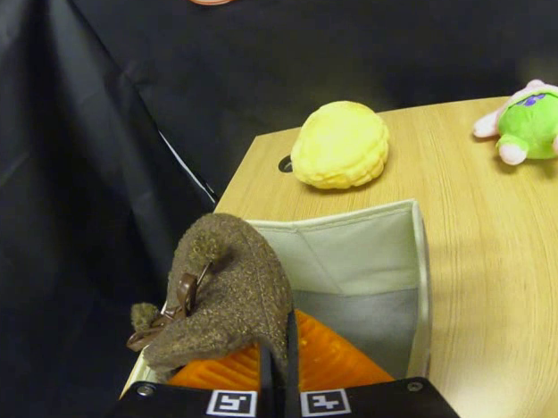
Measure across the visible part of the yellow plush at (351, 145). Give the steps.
Actual span ≈ 14.6 cm
Opposite edges: (294, 145), (388, 145)
Span in pixels = 388 − 294 = 94 px
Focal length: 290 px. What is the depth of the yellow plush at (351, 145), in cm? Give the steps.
Distance = focal length × actual span / span in pixels = 290 × 14.6 / 94 = 45.0 cm
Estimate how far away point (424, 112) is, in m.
0.546
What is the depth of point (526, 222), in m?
0.274
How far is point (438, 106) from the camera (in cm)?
54.2
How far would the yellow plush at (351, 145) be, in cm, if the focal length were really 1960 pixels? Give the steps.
Distance = focal length × actual span / span in pixels = 1960 × 14.6 / 94 = 304.4 cm
